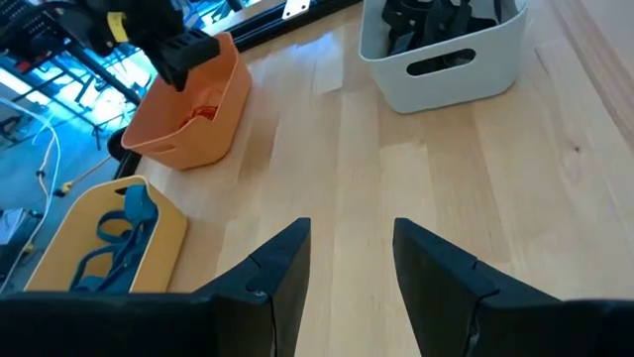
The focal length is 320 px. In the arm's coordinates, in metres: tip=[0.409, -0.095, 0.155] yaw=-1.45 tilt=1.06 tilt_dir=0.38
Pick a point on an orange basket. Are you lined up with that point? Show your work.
Orange basket: at (185, 142)
Spot straight below the gripper: (432, 335)
Error right in the image: about -0.245 m
Error up in the image: about 0.237 m
Image right, in the arm's axes = (cos(yaw), sin(yaw)) = (cos(-1.45), sin(-1.45)) = (0.121, -0.993)
Image up, in the arm's axes = (-sin(yaw), cos(yaw)) = (0.993, 0.121)
Move = error right * image right + error up * image up = -0.245 * (0.121, -0.993) + 0.237 * (0.993, 0.121) = (0.206, 0.272) m
New position = tip + move = (0.409, -0.095) + (0.206, 0.272) = (0.615, 0.177) m
Length of the move = sqrt(0.206^2 + 0.272^2) = 0.341 m
Lined up (within 0.02 m)? 0.341 >= 0.02, so no
